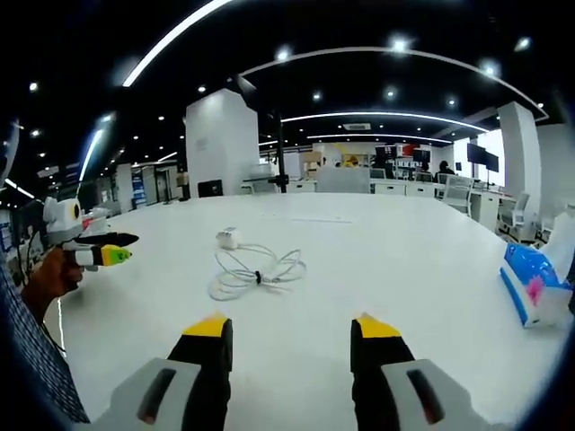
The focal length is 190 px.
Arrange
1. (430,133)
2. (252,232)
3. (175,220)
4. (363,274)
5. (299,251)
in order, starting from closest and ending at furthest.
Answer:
(363,274) < (299,251) < (252,232) < (175,220) < (430,133)

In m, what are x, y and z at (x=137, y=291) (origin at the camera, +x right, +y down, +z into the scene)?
(-0.226, 0.095, 0.202)

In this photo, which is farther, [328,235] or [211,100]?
[211,100]

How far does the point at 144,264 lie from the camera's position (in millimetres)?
290

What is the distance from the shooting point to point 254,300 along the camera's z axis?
0.663 feet

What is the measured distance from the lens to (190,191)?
308.1cm

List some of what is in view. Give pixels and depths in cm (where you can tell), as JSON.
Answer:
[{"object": "adapter", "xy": [228, 238], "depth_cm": 34.3}, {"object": "bundled cable", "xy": [256, 276]}]

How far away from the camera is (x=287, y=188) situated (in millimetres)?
2626

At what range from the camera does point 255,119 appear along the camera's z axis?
3227mm

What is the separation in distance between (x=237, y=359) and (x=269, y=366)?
1.05 inches

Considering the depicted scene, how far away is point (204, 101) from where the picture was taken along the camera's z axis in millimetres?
2456

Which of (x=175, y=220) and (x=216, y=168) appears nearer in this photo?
(x=175, y=220)

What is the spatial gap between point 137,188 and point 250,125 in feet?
14.80

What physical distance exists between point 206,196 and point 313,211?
8.611 ft

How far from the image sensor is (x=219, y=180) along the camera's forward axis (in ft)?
9.15

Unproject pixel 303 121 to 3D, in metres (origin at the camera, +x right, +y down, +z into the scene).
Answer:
(0.391, -3.209, 5.122)

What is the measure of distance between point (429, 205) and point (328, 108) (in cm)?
464.2

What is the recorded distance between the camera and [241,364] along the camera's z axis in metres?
0.12
